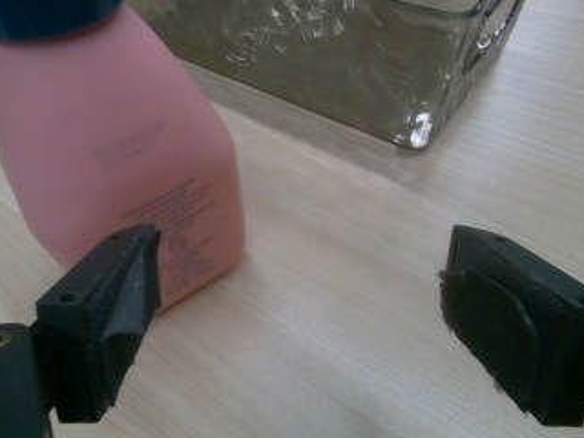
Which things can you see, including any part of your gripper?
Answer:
Pink bottle, clear glass-like container, black gripper fingers
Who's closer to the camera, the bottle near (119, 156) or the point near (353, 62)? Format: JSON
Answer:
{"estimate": "bottle"}
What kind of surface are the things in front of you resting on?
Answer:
They are resting on a light, wood-grained surface.
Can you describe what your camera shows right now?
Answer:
A pink bottle with a dark blue top stands beside a clear glass-like container on a pale wood-grained surface, with two black gripper fingers in the foreground.
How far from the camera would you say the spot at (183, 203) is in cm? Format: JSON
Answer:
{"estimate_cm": 12.7}
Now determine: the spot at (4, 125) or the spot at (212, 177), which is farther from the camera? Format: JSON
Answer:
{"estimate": "spot at (212, 177)"}
